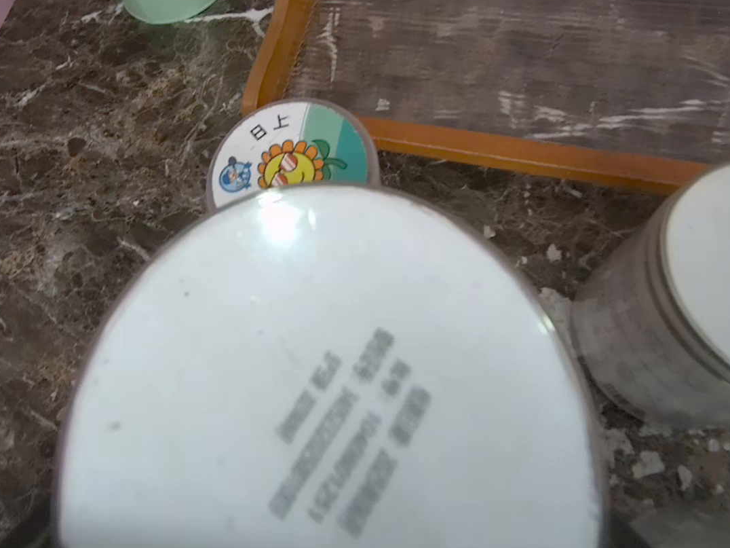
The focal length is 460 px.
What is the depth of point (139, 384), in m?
0.07
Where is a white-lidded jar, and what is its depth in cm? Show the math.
Pixel: (330, 437)
Edges: (73, 400), (589, 400)
Apparent span = 589 - 73 = 516 px
Real span ~ 7.6 cm
Depth = focal length * real span / apparent span = 460 * 7.6 / 516 = 6.8 cm
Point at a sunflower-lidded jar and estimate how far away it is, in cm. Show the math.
Pixel: (298, 142)
Edges: (212, 161), (369, 136)
Apparent span = sqrt((369 - 212)**2 + (161 - 136)**2) = 159 px
Real span ~ 7.7 cm
Depth = focal length * real span / apparent span = 460 * 7.7 / 159 = 22.3 cm
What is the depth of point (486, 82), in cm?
31.9
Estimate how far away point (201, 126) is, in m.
0.34
